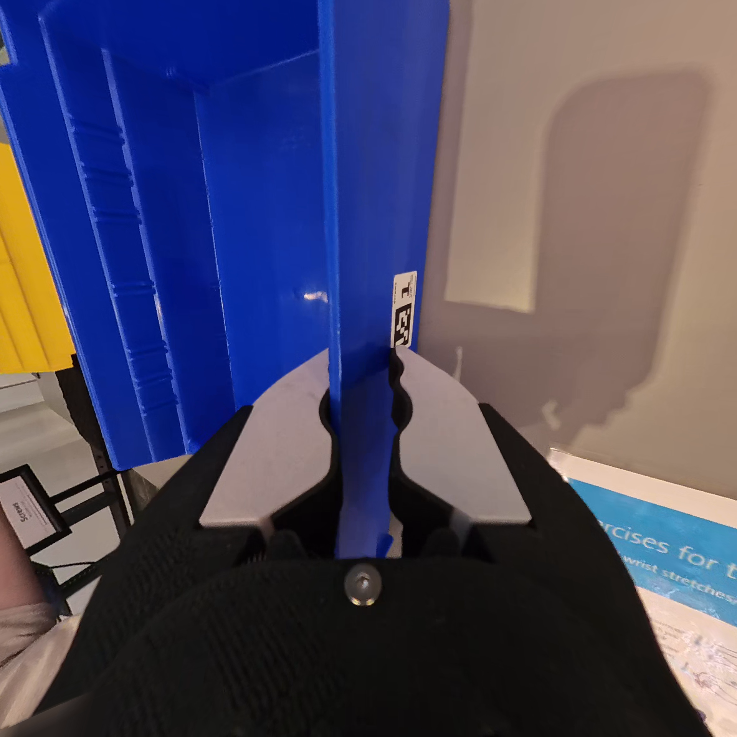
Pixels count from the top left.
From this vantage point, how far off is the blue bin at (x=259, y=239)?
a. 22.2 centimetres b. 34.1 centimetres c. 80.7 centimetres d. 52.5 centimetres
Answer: a.
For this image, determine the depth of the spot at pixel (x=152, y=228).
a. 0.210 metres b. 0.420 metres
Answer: a.
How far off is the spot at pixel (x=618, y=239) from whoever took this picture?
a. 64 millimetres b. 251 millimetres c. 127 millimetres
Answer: c.
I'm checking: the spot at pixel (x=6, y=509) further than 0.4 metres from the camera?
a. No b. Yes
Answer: b.
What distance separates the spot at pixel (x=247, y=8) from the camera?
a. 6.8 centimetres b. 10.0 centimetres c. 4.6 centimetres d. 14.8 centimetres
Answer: d.
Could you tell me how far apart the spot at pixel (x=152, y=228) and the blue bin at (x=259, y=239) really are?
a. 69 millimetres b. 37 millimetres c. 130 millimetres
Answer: a.
